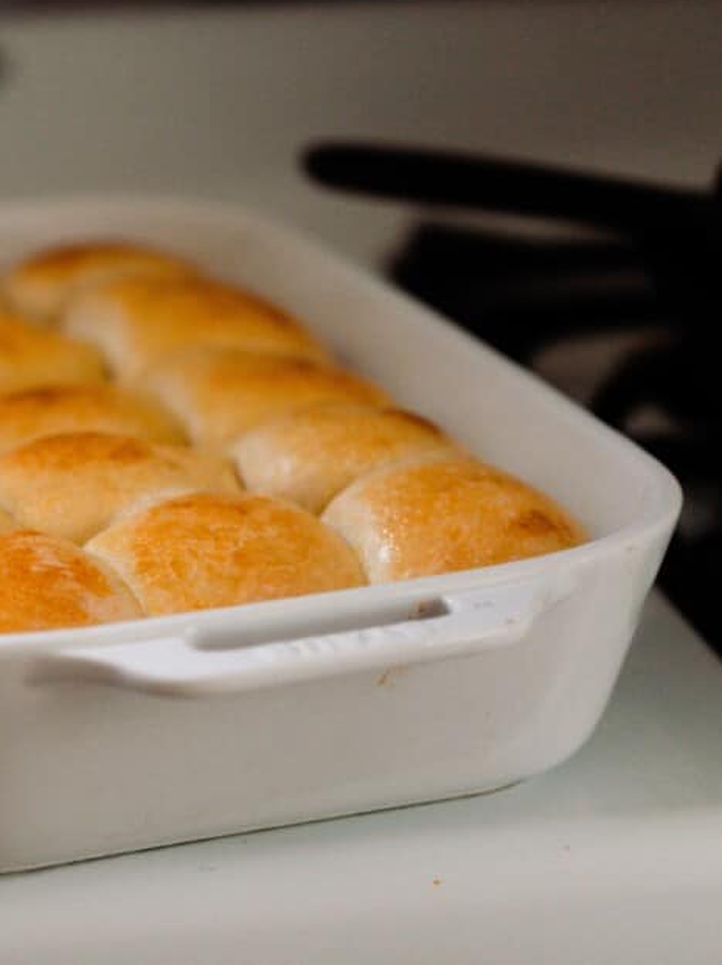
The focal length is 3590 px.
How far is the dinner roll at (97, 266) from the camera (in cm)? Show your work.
Edge pixels: (12, 304), (169, 253)
Real span: about 4.6 cm
Span in pixels = sqrt((169 - 12)^2 + (304 - 253)^2) = 165 px
Depth = focal length * real span / span in pixels = 3590 * 4.6 / 165 = 100.1 cm
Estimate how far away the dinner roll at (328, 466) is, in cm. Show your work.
Edge pixels: (248, 491), (415, 414)
Real span: about 4.5 cm
Span in pixels = sqrt((415 - 248)^2 + (491 - 414)^2) = 184 px
Depth = focal length * real span / span in pixels = 3590 * 4.5 / 184 = 87.8 cm
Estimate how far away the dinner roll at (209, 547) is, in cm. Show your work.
Edge pixels: (87, 545), (365, 583)
Real span: about 6.3 cm
Span in pixels = sqrt((365 - 87)^2 + (583 - 545)^2) = 281 px
Depth = focal length * real span / span in pixels = 3590 * 6.3 / 281 = 80.5 cm
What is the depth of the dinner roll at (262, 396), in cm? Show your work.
Edge pixels: (143, 378), (393, 404)
Real span: about 6.4 cm
Span in pixels = sqrt((393 - 143)^2 + (404 - 378)^2) = 251 px
Depth = focal length * real span / span in pixels = 3590 * 6.4 / 251 = 91.5 cm
